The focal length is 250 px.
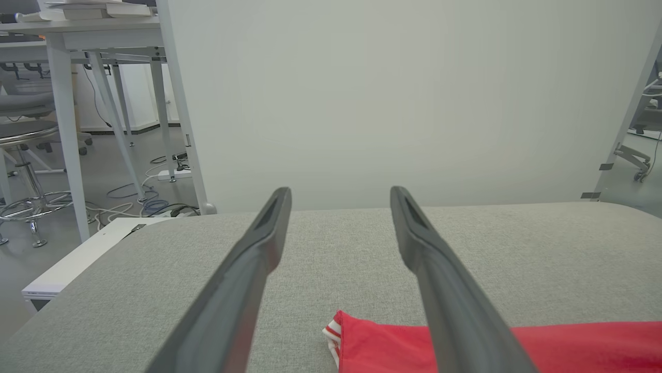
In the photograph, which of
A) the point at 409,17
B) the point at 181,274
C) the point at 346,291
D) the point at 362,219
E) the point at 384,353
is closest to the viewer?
the point at 384,353

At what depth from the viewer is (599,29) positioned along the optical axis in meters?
0.553

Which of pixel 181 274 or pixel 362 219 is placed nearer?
pixel 181 274

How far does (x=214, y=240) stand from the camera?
40.9 cm

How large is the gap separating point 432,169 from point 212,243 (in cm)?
58.1

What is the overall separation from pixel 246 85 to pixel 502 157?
708mm

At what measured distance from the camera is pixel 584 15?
543 millimetres

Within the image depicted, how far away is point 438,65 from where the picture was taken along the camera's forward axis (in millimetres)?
600

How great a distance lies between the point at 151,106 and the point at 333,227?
3211 millimetres

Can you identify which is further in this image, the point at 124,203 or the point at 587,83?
the point at 124,203

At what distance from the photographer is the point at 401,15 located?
0.559 m

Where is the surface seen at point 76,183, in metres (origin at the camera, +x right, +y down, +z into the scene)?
(-0.928, 0.024, 0.884)

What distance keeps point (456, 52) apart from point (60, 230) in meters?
1.685

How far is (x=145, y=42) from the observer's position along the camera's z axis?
0.672 metres

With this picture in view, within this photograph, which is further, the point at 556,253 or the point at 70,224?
the point at 70,224

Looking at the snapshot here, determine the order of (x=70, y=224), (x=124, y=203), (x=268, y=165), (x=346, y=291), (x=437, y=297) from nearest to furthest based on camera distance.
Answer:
(x=437, y=297), (x=346, y=291), (x=268, y=165), (x=70, y=224), (x=124, y=203)

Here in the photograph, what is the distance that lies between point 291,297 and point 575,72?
816 millimetres

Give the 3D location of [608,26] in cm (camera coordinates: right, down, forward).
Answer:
(65.1, -35.3, 54.9)

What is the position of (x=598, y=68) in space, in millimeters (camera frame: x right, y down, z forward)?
(658, -268, 588)

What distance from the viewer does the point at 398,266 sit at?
34.3 centimetres

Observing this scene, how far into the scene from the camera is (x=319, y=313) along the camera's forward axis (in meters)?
0.279

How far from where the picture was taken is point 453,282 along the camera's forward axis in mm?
66

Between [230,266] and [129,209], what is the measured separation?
1551 millimetres
